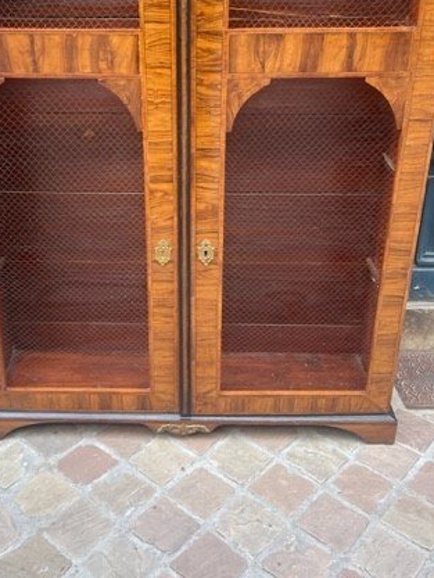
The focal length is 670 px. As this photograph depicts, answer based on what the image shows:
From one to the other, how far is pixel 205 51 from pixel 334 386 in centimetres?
135

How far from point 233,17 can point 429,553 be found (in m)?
1.79

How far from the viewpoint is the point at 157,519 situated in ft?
7.51

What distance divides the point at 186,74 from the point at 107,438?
142 cm

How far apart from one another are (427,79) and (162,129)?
808 mm

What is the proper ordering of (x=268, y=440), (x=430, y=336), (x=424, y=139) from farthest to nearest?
(x=430, y=336)
(x=268, y=440)
(x=424, y=139)

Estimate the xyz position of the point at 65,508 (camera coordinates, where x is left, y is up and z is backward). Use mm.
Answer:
(518, -747, -2314)

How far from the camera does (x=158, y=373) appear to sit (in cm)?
248

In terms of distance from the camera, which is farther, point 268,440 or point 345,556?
point 268,440

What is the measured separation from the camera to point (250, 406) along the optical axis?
257cm

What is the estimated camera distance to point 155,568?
2125 millimetres

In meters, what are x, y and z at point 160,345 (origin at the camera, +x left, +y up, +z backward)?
(0.21, -0.20, -2.41)

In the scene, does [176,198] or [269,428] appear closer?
[176,198]

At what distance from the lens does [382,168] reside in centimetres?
248

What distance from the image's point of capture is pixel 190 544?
2.21 m

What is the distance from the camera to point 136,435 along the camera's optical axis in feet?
8.61

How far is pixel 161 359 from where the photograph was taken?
96.2 inches

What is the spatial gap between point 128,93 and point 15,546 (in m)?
1.48

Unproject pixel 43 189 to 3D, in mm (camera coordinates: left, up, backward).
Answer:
(655, 377, -2476)

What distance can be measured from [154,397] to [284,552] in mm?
707

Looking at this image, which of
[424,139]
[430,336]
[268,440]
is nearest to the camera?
[424,139]

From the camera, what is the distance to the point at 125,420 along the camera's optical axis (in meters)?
2.56

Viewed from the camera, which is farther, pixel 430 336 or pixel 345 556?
pixel 430 336
